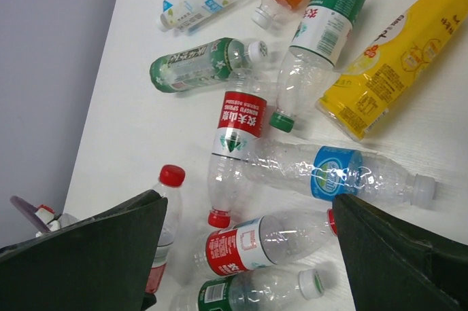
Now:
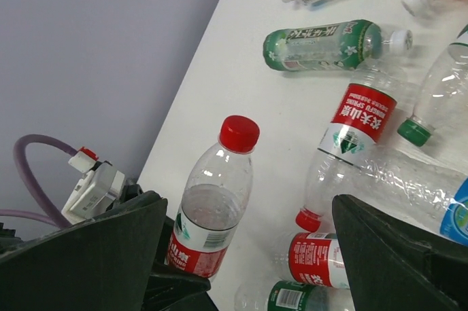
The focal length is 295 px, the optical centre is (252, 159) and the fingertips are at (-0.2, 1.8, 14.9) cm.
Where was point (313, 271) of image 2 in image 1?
[228, 260]
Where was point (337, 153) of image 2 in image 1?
[227, 153]
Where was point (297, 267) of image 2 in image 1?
[215, 261]
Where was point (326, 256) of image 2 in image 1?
[235, 243]
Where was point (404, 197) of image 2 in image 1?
[281, 176]
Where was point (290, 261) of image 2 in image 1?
[208, 259]
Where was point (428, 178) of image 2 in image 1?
[295, 155]
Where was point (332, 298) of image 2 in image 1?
[250, 279]
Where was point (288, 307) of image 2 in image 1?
[214, 300]
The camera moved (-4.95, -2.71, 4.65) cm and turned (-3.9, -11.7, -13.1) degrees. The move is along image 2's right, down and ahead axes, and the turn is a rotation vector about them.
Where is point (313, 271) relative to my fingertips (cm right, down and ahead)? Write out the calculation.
Match in image 1: (228, 260)
Lens distortion: small
Corrected for the turn = (228, 260) rotated by (3.9, 11.7, 13.1) degrees = (268, 237)
Parallax in x = 268 - 313 = -45 px
Pixels from centre = 268 - 252 = 16 px
Depth = (focal length × move right - pixels from centre × move ahead) / parallax = (295 × (-4.95) - 16 × 4.65) / (-45) = (-1460.25 - 74.4) / (-45) = -1534.65 / (-45) = 34.1 cm
Right of the camera = (x - centre x) × depth / focal length = (313 - 252) × 34.1 / 295 = 7.1 cm
Down from the camera = (y - centre y) × depth / focal length = (271 - 159) × 34.1 / 295 = 12.9 cm
Offset = (right, down, depth) - fingertips = (7.1, 12.9, 34.1) - (-0.2, 1.8, 14.9) = (7.3, 11.1, 19.2) cm
Would closing now pinch that exact spot? no
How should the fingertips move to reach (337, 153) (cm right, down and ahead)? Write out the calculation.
Match in image 1: (227, 153)
Lens distortion: small
Corrected for the turn = (227, 153) rotated by (3.9, 11.7, 13.1) degrees = (291, 134)
Parallax in x = 291 - 337 = -46 px
Pixels from centre = 291 - 252 = 39 px
Depth = (focal length × move right - pixels from centre × move ahead) / parallax = (295 × (-4.95) - 39 × 4.65) / (-46) = (-1460.25 - 181.35) / (-46) = -1641.6 / (-46) = 35.7 cm
Right of the camera = (x - centre x) × depth / focal length = (337 - 252) × 35.7 / 295 = 10.3 cm
Down from the camera = (y - centre y) × depth / focal length = (153 - 159) × 35.7 / 295 = -0.7 cm
Offset = (right, down, depth) - fingertips = (10.3, -0.7, 35.7) - (-0.2, 1.8, 14.9) = (10.5, -2.5, 20.8) cm
Would closing now pinch that exact spot? no
